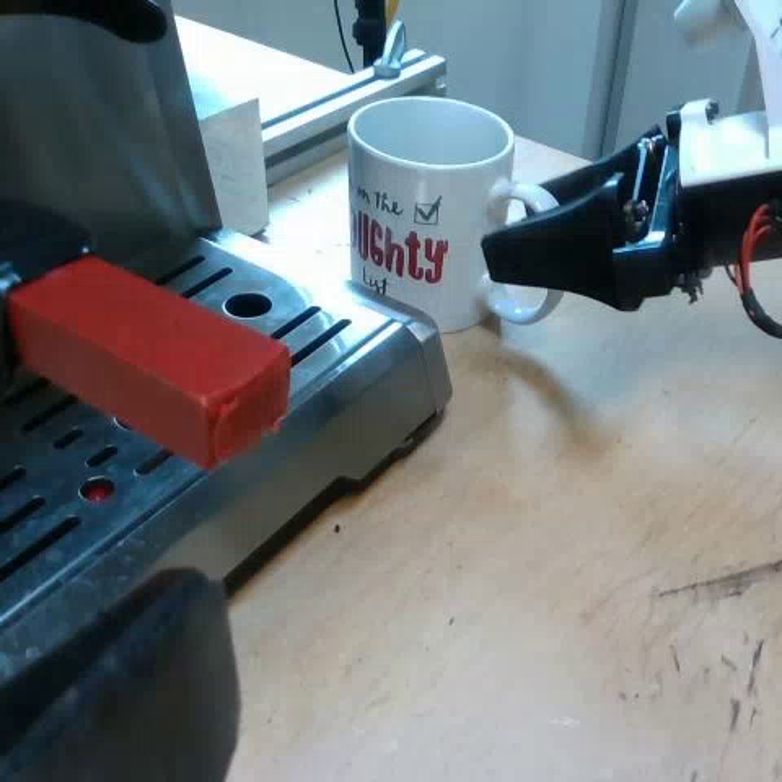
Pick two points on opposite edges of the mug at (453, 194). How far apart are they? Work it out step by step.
Real size ≈ 11.8 cm
Opposite edges: (451, 100), (457, 330)
Apparent size = √((457 − 451)² + (330 − 100)²) = 230 px
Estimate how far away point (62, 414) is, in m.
0.352
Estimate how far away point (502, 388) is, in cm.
48.5
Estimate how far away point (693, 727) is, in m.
0.346
